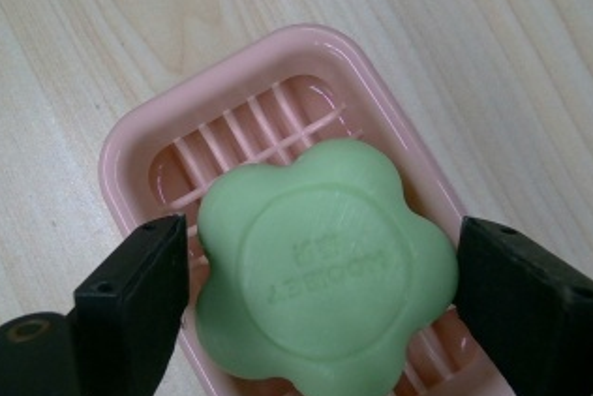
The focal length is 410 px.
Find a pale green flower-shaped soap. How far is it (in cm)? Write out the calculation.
Pixel: (334, 269)
Opposite edges: (241, 376), (388, 160)
Size in the image = √((388 − 241)² + (376 − 160)²) = 261 px
Physical size ≈ 6.1 cm
Distance from the camera = focal length × physical size / size in the image = 410 × 6.1 / 261 = 9.6 cm
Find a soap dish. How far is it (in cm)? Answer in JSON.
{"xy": [297, 92], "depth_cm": 12.4}
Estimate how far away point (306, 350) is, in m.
0.09
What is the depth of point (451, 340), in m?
0.12
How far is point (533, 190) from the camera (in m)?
0.14
